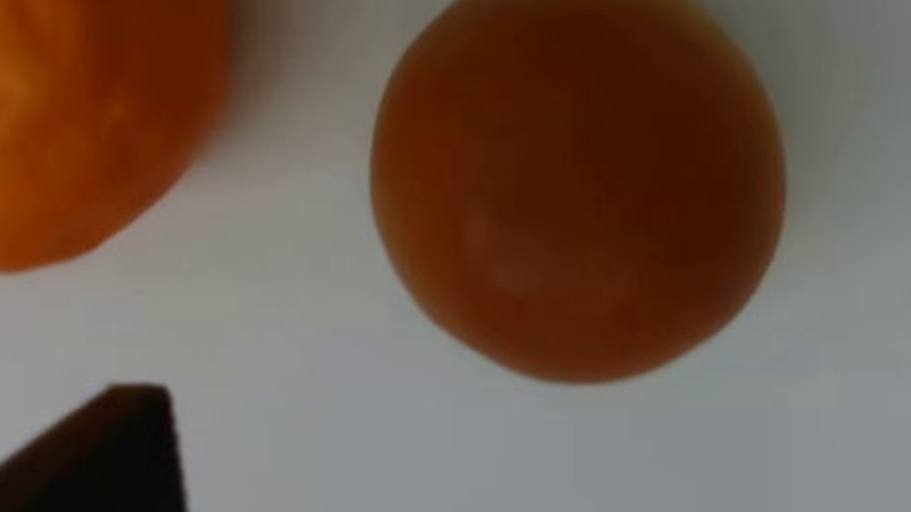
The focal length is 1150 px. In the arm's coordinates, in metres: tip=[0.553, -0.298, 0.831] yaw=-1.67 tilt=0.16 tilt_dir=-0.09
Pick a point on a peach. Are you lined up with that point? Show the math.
Peach: pixel (581, 169)
Spot straight below the gripper: (605, 292)
Offset right in the image: about -0.004 m
Offset up in the image: about 0.016 m
Image right, in the arm's axes = (cos(yaw), sin(yaw)) = (cos(-1.67), sin(-1.67)) = (-0.099, -0.995)
Image up, in the arm's axes = (-sin(yaw), cos(yaw)) = (0.995, -0.099)
Move = offset right * image right + offset up * image up = -0.004 * (-0.099, -0.995) + 0.016 * (0.995, -0.099) = (0.016, 0.002) m
Goal = tip + move = (0.553, -0.298) + (0.016, 0.002) = (0.569, -0.296) m
Distance to move = sqrt(0.016^2 + 0.002^2) = 0.016 m
Lined up (within 0.02 m)? 0.016 < 0.02, so yes
